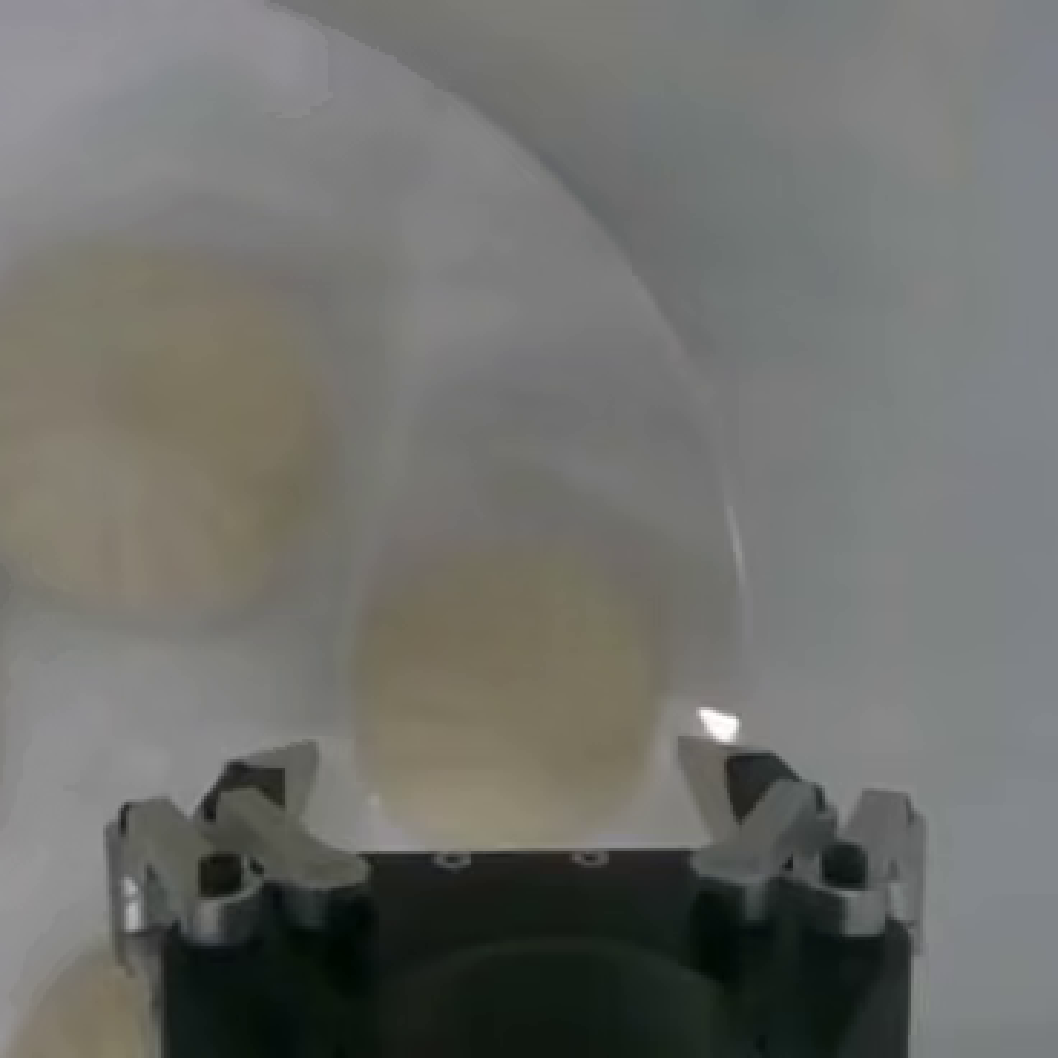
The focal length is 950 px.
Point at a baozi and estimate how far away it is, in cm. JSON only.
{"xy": [507, 677], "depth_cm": 24.9}
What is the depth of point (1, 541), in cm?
21.6
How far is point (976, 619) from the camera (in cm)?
30.7
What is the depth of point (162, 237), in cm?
21.9
